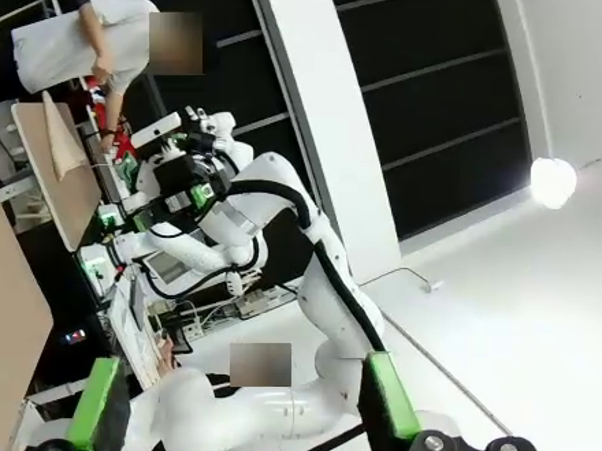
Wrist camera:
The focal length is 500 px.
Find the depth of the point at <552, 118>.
Relative to the camera, the point at <552, 118> sits at a depth of 5.123 metres.
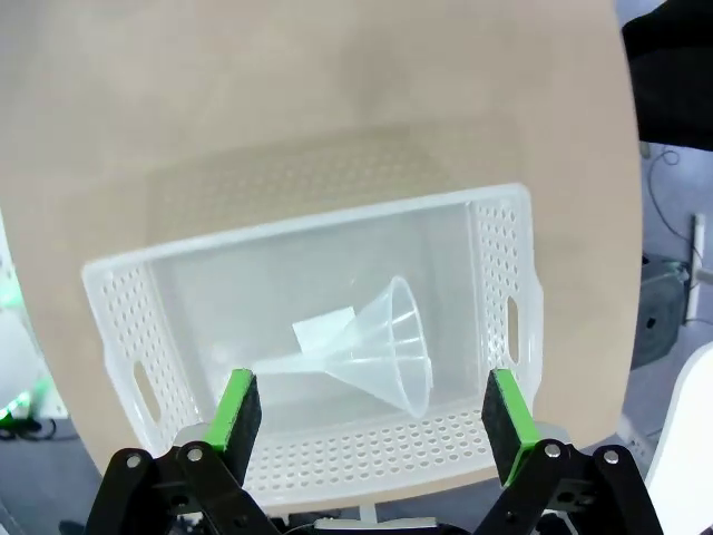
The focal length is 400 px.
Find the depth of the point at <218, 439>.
Relative to the camera, the point at <218, 439> sits at a depth of 0.105 metres.
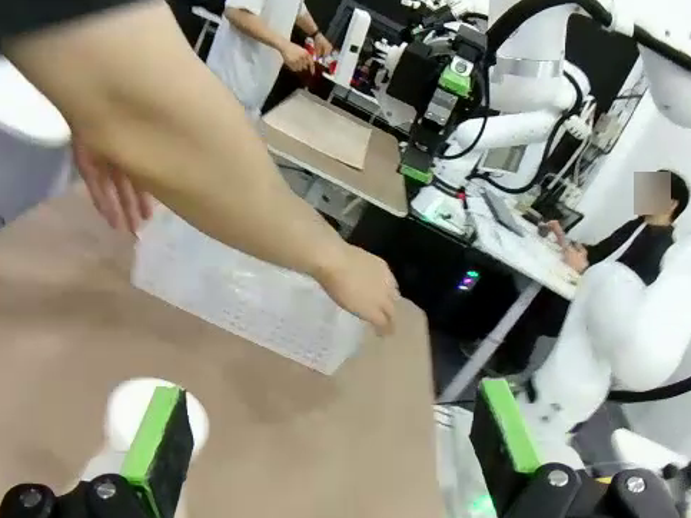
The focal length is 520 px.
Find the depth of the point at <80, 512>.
Relative to the camera, the point at <80, 512> sits at a depth of 0.094 metres.
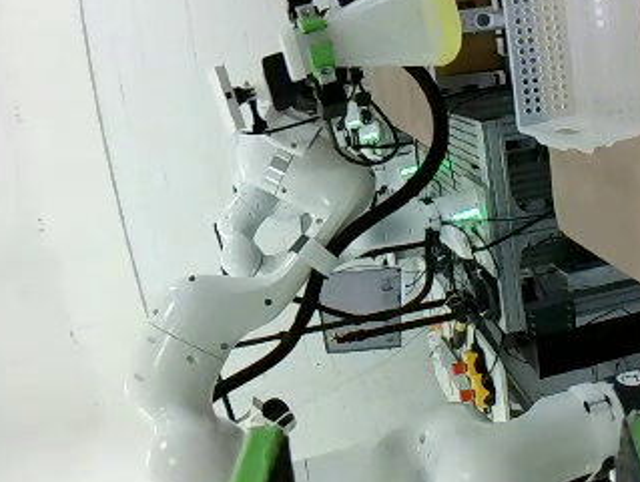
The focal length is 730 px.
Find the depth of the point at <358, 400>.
Relative to the camera, the point at <358, 400> sits at a depth of 4.112 metres.
